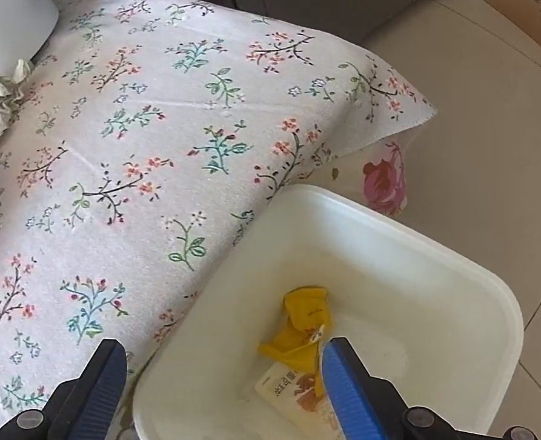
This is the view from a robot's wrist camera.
What is the distance between the camera and the yellow wrapper at (305, 308)? I need it in centimetres. Number only.

42.7

Now find how far the yellow wrapper at (305, 308) is from the spot at (125, 92). I need it in centimetres. Number only.

30.2

Along the viewing direction, how far away is the bin at (454, 260)? I need it in centimetres. Number only.

23.4

The spot at (269, 233) — depth? I need it in centimetres. Number only.

27.4

